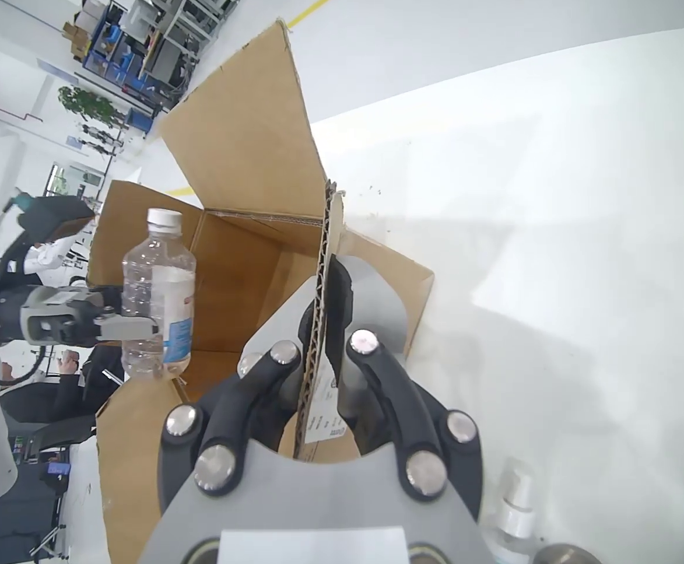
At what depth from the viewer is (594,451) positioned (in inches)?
7.96

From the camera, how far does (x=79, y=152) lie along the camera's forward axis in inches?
203.86

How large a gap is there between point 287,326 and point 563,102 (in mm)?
341

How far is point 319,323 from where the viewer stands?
0.110 m

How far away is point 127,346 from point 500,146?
0.447 meters

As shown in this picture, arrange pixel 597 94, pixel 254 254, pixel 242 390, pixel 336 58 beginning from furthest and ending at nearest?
pixel 336 58
pixel 254 254
pixel 597 94
pixel 242 390

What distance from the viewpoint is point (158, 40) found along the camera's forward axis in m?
3.898

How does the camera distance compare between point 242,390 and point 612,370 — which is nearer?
point 242,390

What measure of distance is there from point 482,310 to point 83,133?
7739mm

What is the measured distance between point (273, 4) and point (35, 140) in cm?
567.1

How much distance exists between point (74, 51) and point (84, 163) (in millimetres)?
2111

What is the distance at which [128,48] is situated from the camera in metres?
4.109

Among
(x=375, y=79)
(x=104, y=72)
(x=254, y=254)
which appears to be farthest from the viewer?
(x=104, y=72)

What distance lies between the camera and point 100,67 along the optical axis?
4.208m

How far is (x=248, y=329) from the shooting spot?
1.598ft

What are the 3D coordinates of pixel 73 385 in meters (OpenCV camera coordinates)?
(-1.534, 0.592, 1.454)

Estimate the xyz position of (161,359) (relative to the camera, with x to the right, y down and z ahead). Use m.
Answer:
(-0.193, 0.083, 0.286)

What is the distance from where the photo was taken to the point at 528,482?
225 mm

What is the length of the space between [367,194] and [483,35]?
1.152 metres

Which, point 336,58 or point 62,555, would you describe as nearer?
point 336,58

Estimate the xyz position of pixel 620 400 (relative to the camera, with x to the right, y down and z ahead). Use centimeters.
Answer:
(20.5, 8.8, 19.9)

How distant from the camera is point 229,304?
0.455m
